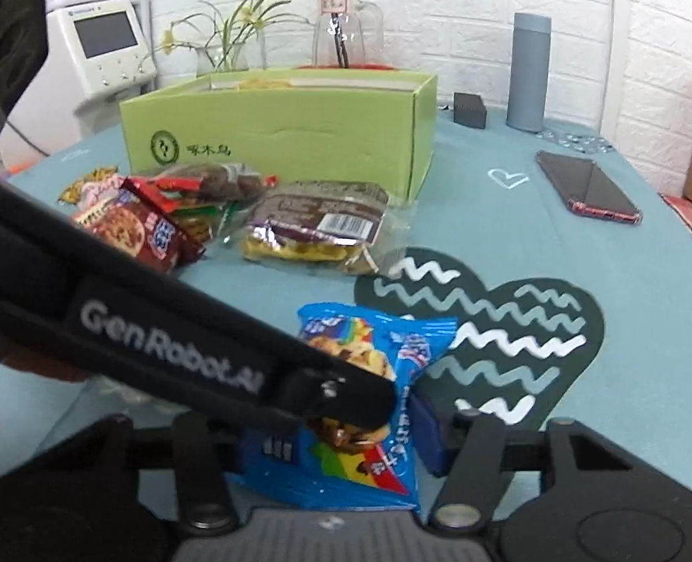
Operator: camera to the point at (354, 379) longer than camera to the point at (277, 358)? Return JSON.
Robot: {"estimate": true}
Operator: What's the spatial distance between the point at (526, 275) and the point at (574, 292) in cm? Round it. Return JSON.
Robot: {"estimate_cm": 3}
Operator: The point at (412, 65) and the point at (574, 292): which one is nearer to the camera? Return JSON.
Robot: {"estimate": "point at (574, 292)"}
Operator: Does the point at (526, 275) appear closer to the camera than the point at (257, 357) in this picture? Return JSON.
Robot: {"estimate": false}
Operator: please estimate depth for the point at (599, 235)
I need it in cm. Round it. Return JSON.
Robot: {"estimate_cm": 30}
